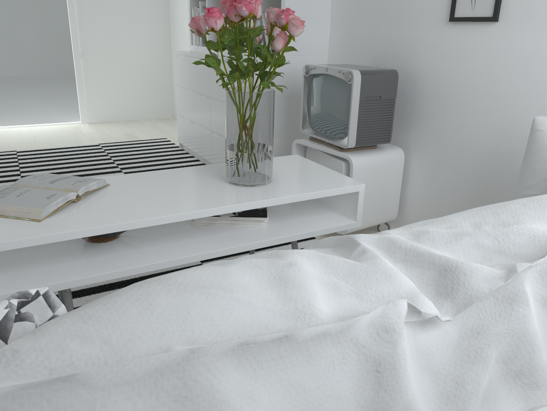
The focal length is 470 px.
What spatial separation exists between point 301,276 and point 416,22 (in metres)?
2.21

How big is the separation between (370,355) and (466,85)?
199cm

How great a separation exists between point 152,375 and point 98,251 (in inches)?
51.4

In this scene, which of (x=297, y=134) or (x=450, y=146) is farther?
(x=297, y=134)

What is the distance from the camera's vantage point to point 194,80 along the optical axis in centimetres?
363

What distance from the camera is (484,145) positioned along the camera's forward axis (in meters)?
1.98

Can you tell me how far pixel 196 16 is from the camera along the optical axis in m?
1.44

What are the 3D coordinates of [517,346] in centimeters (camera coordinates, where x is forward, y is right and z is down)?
(32, 16, 9)

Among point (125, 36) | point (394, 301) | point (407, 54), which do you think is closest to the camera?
point (394, 301)

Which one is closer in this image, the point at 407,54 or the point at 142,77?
the point at 407,54

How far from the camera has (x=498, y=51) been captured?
73.3 inches

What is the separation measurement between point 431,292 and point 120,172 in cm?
338

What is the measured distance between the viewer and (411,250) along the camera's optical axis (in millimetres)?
340

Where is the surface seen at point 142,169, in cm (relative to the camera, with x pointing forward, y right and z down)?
(354, -98, -27)

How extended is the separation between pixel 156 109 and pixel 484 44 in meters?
4.26

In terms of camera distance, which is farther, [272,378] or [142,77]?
[142,77]

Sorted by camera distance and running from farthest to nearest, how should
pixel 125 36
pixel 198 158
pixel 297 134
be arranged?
pixel 125 36 > pixel 198 158 > pixel 297 134

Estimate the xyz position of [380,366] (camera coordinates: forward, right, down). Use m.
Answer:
(0.27, 0.06, 0.09)

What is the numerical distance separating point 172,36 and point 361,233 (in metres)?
3.78

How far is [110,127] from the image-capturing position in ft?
16.4

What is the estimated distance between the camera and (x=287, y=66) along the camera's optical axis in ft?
8.95

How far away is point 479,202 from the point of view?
80.5 inches

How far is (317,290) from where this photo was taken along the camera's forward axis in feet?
0.93
